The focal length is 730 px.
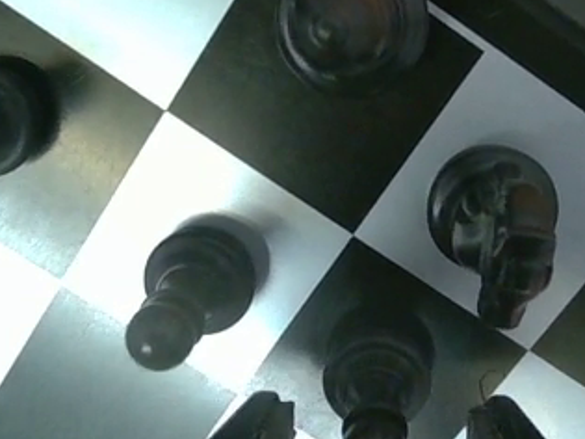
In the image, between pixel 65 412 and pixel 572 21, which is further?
pixel 65 412

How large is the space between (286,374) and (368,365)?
1.6 cm

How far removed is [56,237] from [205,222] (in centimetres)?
2.2

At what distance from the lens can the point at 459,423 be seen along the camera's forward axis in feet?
0.364

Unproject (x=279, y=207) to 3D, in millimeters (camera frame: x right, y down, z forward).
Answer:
(-2, -2, 105)

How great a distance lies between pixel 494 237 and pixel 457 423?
48 mm

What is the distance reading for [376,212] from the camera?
10.3 cm

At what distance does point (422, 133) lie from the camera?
0.098 metres

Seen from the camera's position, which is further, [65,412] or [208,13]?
[65,412]

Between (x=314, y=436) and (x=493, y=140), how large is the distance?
0.176 ft

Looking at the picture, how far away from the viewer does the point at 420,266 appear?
0.104 metres

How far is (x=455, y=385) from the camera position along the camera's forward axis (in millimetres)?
109

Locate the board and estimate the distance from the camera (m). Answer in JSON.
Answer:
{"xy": [257, 157], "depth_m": 0.103}

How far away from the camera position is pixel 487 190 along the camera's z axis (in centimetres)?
8.5

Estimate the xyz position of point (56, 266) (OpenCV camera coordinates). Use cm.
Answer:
(-3.4, 0.7, 11.3)

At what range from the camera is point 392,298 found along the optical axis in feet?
0.349

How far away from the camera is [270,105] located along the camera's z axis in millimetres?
100

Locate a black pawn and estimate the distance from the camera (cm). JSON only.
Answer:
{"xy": [377, 374], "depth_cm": 10.0}
